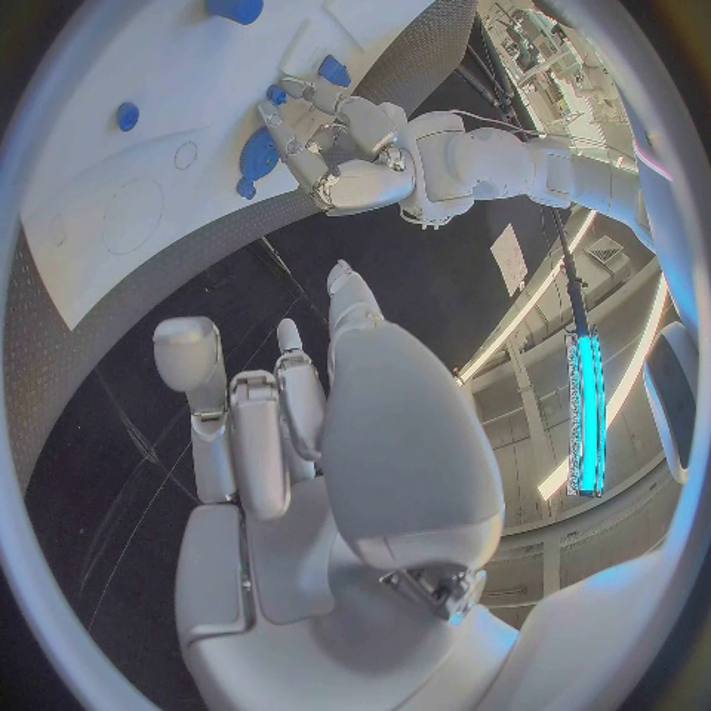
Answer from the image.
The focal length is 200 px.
What margin of depth does the surface at (477, 332) have over the surface at (215, 256) (centimeters)? Answer in a sentence. In this image, the surface at (477, 332) is behind the surface at (215, 256) by roughly 77.3 cm.
closer to camera: the surface at (454, 228) or the surface at (517, 345)? Answer in a sentence. Checking the surface at (454, 228) against the surface at (517, 345), the one with less depth is the surface at (454, 228).
Depth ordering question: the surface at (308, 258) in front of the surface at (193, 496) relative to the camera? (yes/no) No
How far is the surface at (505, 205) from me, looking through this camera (centimeters)? Answer in a sentence. The scene depth at the surface at (505, 205) is 77.9 cm.
Please determine how far apart the surface at (193, 496) and the surface at (505, 205) are. Report lengths in centimeters. Answer in a sentence. The surface at (505, 205) lies at a distance from the surface at (193, 496) of about 180.6 cm.
